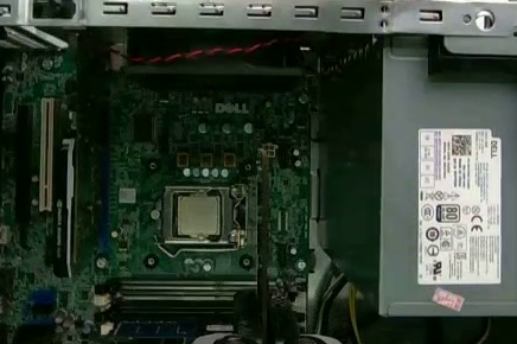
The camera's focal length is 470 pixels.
- Figure out the length of the white label at pixel 459,159. A rough figure will do. Use a full sentence.
- The longest visible dimension of the white label at pixel 459,159 is 8 cm.
- Edge to edge, how wide is the white label at pixel 459,159? A rough figure will do. Use a full sentence.
- A gripper closing on the white label at pixel 459,159 needs an opening of about 4 cm.
- How far from the camera would you say the white label at pixel 459,159 is? A rough figure will do. Use a full sentence.
- Along the camera's viewing axis, the white label at pixel 459,159 is 23 cm out.
